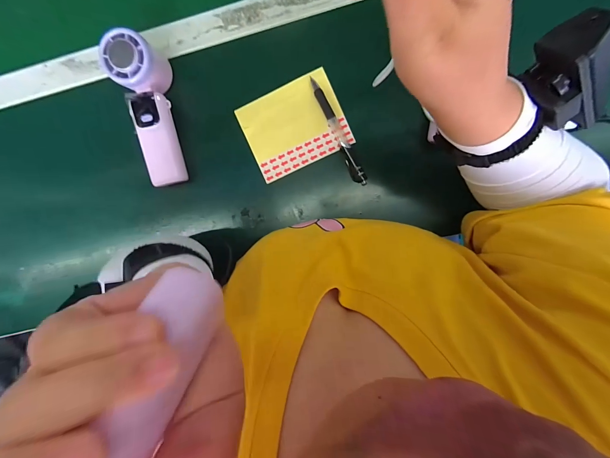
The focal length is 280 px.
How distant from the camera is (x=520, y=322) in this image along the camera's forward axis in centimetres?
17.3

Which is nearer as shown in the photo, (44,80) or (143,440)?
(143,440)

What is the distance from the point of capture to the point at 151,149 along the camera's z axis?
0.332 m

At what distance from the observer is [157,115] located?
32.3 centimetres

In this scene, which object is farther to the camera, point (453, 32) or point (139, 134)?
point (139, 134)

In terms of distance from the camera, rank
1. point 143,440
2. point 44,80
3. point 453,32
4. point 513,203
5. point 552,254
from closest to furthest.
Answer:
1. point 143,440
2. point 453,32
3. point 552,254
4. point 513,203
5. point 44,80

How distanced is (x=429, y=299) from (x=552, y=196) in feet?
0.446

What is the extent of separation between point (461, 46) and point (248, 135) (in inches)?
10.43

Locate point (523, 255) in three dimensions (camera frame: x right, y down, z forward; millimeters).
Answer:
(163, 20, 206)

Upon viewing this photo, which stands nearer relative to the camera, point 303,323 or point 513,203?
point 303,323

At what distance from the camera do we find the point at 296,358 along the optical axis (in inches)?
7.75

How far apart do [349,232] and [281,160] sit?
0.445ft

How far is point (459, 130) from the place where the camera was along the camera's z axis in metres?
0.175

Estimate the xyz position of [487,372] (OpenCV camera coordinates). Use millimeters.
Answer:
(107, 84, 163)

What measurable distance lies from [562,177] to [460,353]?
0.166 m

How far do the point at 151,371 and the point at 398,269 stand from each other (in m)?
0.195

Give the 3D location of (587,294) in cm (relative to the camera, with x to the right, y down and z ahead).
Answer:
(16.6, 3.9, 16.3)

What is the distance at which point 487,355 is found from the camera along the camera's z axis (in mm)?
170

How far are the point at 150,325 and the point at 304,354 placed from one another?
0.132 m

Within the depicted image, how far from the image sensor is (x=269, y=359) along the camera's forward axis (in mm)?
195

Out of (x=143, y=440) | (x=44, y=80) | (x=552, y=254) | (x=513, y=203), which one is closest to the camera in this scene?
(x=143, y=440)

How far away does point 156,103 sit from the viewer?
1.051 ft

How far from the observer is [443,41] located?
122 mm
